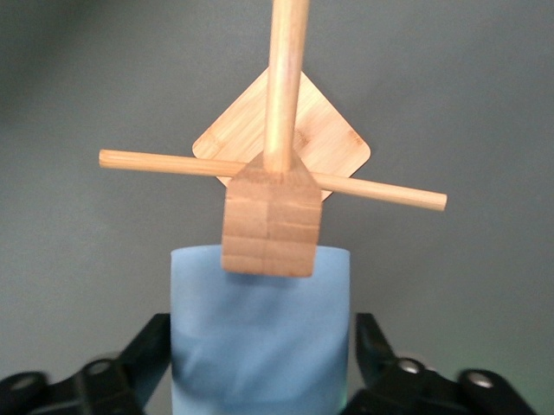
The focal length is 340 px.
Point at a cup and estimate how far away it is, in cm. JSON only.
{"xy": [259, 347], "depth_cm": 11.5}
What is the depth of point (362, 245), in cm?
44.1
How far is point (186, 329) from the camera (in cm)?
12.1
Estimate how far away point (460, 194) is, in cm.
42.5
